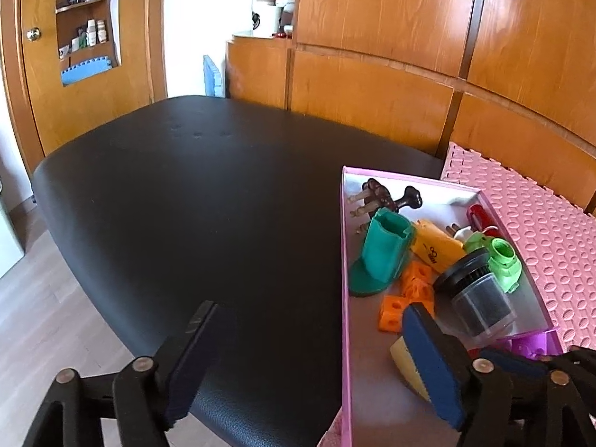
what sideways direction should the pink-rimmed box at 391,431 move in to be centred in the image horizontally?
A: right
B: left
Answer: B: left
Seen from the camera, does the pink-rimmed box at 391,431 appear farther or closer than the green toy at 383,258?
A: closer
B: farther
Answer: A: closer
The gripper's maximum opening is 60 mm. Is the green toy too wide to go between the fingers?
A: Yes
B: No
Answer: B: No
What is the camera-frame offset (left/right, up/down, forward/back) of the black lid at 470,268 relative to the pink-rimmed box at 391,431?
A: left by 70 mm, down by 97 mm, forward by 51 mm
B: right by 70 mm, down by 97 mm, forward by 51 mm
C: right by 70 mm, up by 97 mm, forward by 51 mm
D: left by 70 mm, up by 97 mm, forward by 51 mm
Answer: C: right by 70 mm, up by 97 mm, forward by 51 mm
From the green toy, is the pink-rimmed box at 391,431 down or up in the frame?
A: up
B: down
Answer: B: down
